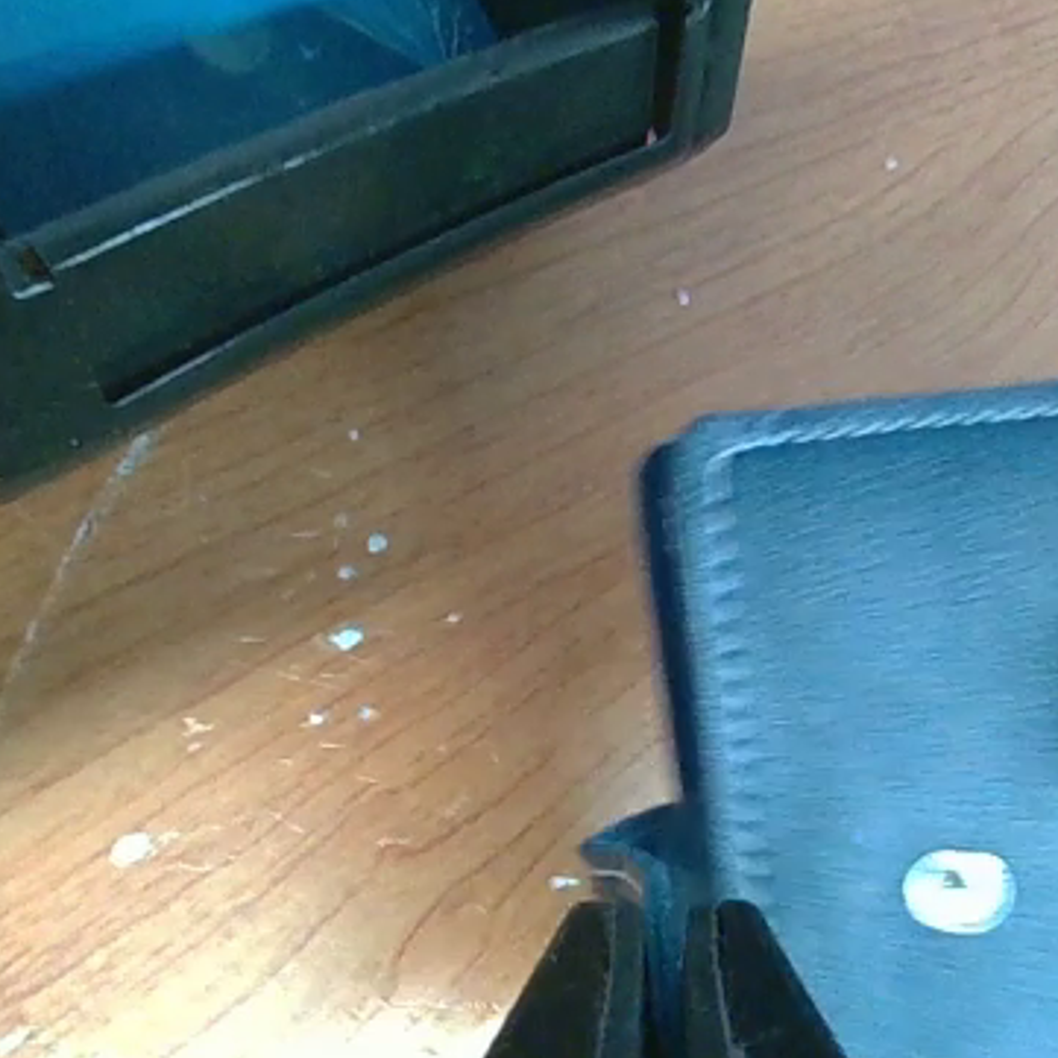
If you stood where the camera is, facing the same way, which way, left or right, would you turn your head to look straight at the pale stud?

Right

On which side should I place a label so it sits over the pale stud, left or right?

Right

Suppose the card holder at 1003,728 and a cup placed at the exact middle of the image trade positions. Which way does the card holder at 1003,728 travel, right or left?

Left

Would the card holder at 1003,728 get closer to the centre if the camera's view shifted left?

No

